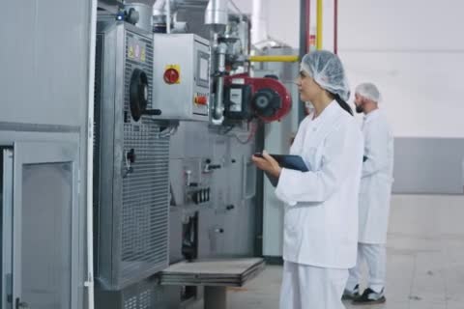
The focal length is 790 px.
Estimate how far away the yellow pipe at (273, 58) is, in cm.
593.0
